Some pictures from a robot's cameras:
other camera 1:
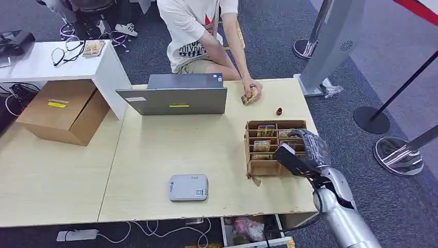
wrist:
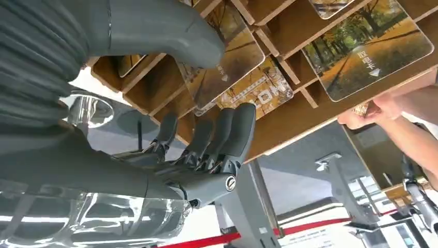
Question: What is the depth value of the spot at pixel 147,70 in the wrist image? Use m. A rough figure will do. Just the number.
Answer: 0.15

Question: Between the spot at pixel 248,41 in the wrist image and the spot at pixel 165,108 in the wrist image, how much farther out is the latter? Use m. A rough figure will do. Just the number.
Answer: 0.06

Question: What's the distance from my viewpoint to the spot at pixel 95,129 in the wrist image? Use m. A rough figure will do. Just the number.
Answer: 1.50

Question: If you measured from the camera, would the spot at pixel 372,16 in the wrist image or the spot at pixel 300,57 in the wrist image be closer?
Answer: spot at pixel 372,16 in the wrist image

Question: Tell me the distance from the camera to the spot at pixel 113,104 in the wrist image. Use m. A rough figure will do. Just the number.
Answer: 1.34

